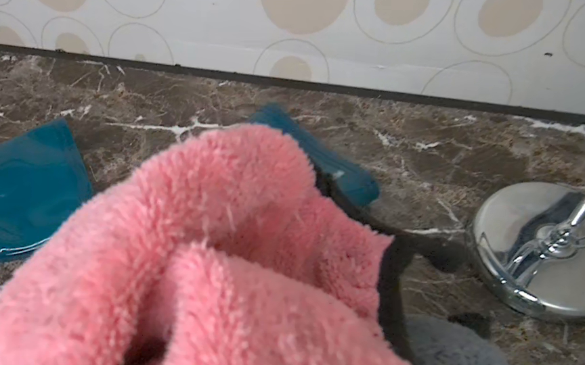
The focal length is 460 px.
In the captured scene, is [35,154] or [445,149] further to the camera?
[445,149]

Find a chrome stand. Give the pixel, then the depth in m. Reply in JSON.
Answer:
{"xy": [556, 251], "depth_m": 0.523}

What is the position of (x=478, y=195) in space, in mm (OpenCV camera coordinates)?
(197, 20, 585)

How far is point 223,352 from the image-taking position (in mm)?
62

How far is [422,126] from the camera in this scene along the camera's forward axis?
636mm

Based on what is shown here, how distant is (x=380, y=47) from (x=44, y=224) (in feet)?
1.528

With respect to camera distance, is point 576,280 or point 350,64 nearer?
point 576,280

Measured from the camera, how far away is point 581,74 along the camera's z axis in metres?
0.660

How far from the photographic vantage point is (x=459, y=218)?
56.3 cm

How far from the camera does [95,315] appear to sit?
6.3 centimetres

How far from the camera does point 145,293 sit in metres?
0.069

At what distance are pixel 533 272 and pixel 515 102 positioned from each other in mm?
256

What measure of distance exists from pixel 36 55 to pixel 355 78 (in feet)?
1.525

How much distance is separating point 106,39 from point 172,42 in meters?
0.104

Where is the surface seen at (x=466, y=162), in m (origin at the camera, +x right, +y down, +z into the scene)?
(0.191, -0.015, 0.611)

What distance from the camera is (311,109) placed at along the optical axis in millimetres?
635

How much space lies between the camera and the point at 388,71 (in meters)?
0.681

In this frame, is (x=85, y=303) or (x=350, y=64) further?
(x=350, y=64)
